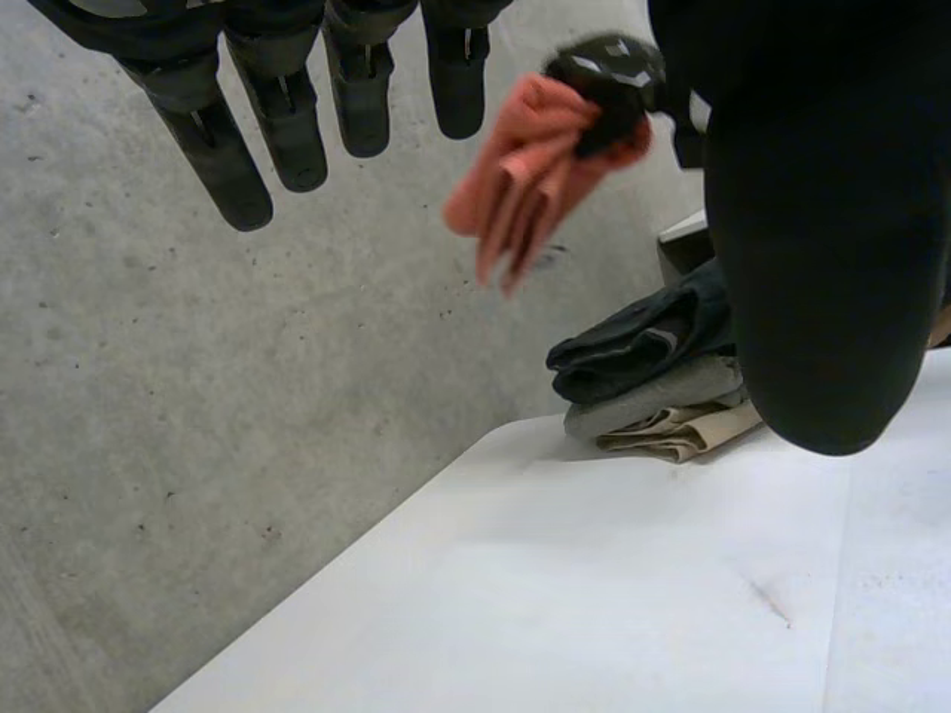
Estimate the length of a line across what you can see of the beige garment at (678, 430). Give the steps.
Actual span ≈ 5.3 cm
Endpoints: (669, 408), (690, 458)
Span in the image = √((690 − 669)² + (458 − 408)²) = 54 px
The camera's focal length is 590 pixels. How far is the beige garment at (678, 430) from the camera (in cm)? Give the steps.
Distance = focal length × actual span ÷ span in the image = 590 × 5.3 ÷ 54 = 57.9 cm
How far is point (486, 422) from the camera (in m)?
0.983
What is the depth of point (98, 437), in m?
0.549
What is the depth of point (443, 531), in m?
0.660
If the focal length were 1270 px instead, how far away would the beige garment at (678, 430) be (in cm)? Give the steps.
Distance = focal length × actual span ÷ span in the image = 1270 × 5.3 ÷ 54 = 124.6 cm
